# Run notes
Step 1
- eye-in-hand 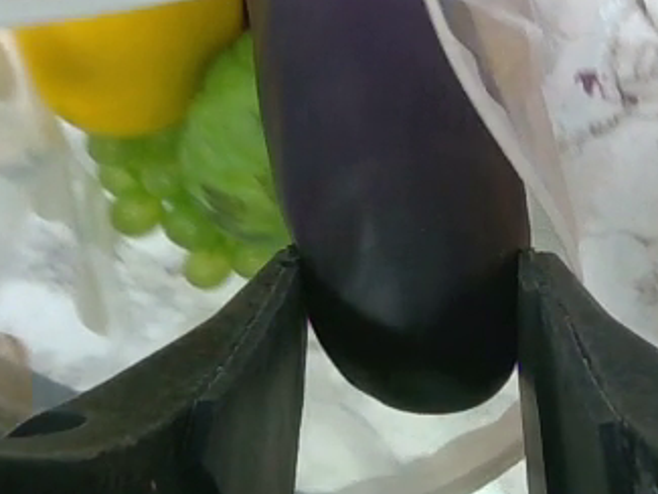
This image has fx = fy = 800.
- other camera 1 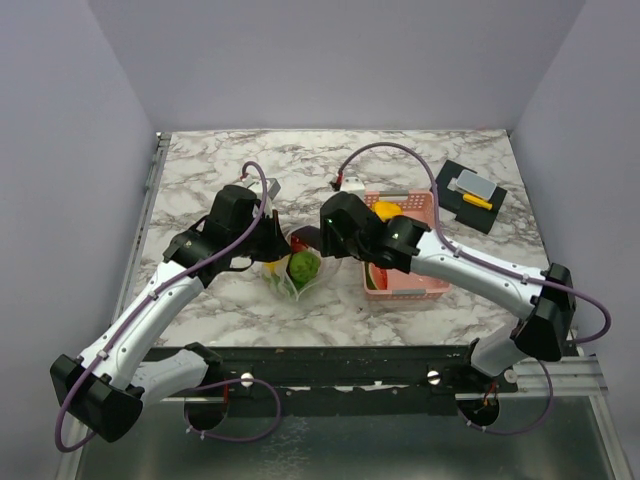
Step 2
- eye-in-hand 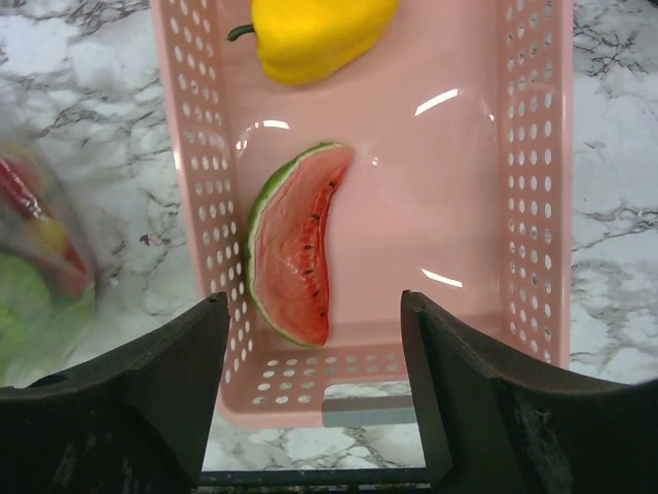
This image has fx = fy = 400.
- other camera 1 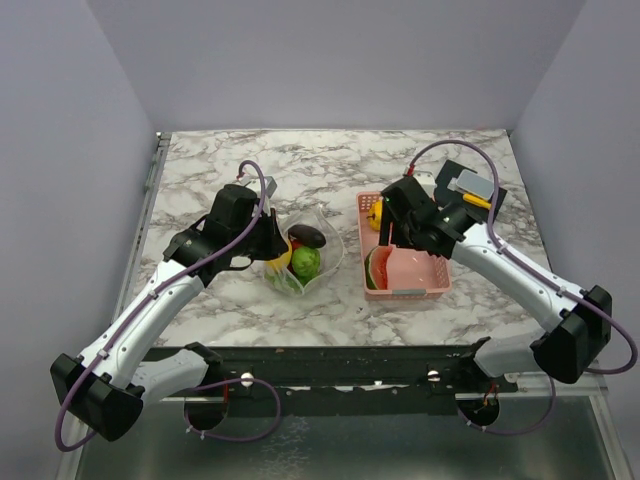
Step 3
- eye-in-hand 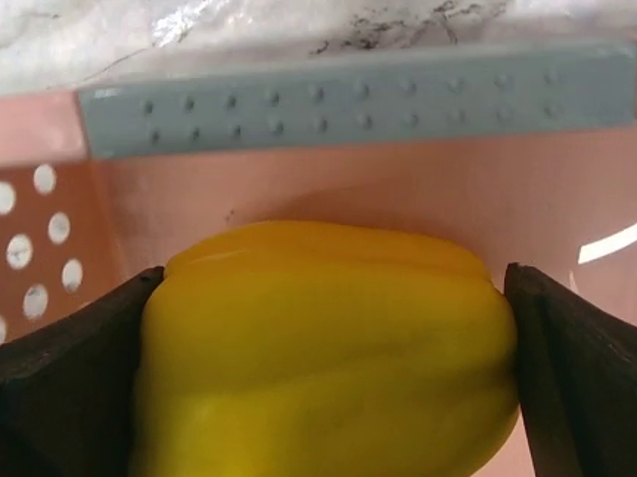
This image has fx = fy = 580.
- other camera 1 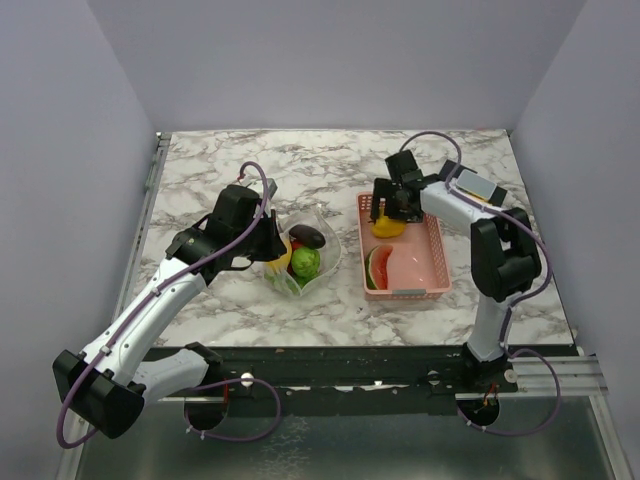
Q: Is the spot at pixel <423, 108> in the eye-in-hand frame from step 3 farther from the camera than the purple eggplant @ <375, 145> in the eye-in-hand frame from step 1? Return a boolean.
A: false
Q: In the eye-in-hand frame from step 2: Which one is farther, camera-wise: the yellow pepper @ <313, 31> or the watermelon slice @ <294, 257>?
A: the watermelon slice
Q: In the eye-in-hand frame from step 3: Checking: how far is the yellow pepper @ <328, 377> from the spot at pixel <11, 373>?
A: ~5.1 cm
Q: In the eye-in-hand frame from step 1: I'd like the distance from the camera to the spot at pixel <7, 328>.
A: ~41.9 cm
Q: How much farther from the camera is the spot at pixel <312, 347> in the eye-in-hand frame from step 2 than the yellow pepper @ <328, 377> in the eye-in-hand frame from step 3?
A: 19.6 cm
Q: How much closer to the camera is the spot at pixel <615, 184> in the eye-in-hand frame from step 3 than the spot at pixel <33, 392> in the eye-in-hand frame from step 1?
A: 26.4 cm
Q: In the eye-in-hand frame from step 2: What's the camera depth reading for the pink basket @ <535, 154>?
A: ~23.5 cm
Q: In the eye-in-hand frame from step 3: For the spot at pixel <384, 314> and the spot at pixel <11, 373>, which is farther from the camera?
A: the spot at pixel <384, 314>
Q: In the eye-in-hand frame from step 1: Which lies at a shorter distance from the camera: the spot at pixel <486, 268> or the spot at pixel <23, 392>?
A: the spot at pixel <486, 268>
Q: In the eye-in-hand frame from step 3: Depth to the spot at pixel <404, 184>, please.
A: ~16.6 cm
